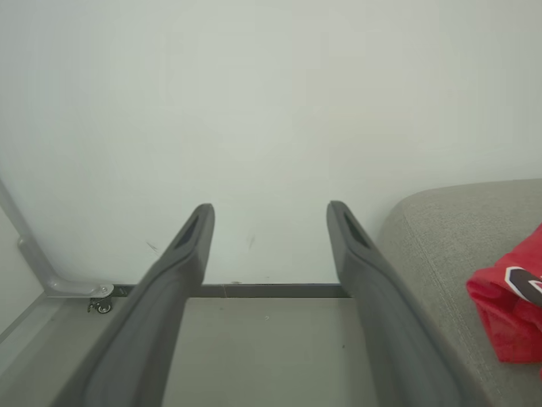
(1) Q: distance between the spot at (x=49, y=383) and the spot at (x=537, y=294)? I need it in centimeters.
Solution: 86.1
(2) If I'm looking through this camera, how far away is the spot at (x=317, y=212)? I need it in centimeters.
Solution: 59.6
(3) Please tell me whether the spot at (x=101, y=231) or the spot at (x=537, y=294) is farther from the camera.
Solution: spot at (x=101, y=231)
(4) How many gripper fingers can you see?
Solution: Two
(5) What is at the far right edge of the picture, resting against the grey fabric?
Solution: A red item with a black and white mark
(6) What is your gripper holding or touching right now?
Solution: The gripper isn't holding anything; its fingers are open and empty.
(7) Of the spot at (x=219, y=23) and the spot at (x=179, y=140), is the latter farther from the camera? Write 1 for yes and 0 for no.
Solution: 1
